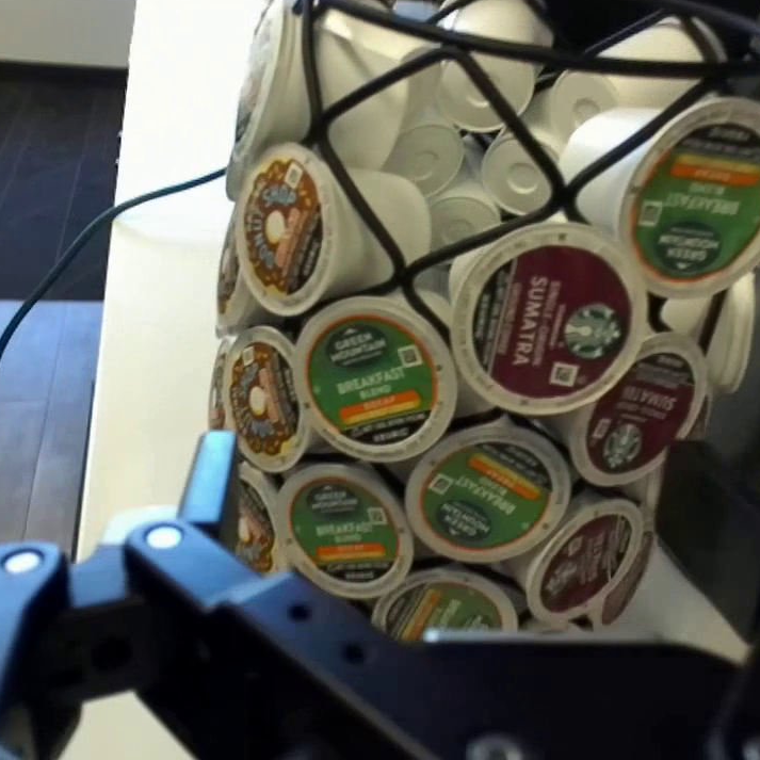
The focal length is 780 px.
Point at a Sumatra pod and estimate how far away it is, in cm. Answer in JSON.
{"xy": [551, 317], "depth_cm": 19.6}
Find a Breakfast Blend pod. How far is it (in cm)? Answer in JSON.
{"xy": [485, 491], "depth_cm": 23.1}
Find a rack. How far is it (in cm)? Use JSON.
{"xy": [563, 194], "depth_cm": 19.7}
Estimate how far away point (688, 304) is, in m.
0.212
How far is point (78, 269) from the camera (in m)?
2.389
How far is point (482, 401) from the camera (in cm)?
21.5
